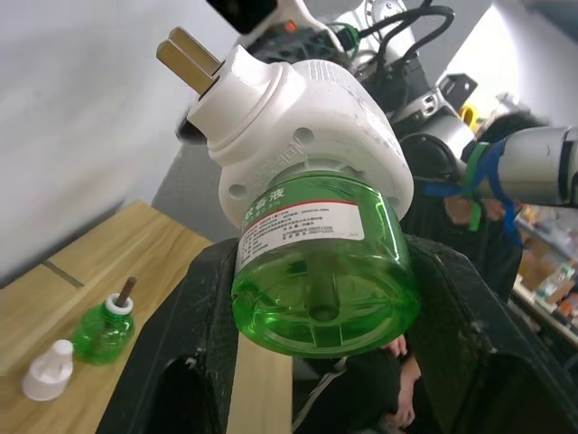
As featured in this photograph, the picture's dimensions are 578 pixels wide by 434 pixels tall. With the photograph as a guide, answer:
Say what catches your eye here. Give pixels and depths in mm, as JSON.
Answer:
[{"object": "green liquid bottle", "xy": [318, 262], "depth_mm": 71}]

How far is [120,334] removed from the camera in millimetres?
294

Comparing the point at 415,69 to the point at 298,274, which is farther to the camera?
the point at 415,69

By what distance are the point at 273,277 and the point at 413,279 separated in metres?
0.03

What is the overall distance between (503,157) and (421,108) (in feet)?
0.26

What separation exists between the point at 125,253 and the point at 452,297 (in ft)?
1.37

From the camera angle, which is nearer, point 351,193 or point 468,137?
point 351,193

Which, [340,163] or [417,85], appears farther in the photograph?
[417,85]

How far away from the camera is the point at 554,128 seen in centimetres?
27.6

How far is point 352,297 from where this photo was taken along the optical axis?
0.253ft

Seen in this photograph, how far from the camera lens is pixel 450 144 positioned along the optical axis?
12.34 inches

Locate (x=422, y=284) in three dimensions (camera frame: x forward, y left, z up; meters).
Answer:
(0.078, -0.030, -0.015)

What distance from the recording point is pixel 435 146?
0.31m

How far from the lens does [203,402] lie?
0.199 feet

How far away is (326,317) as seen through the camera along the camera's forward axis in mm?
78

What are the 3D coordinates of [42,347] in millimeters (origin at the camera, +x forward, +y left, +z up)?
(277, 189, -104)

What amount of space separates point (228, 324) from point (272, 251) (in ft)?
0.06

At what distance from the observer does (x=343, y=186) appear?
83 millimetres
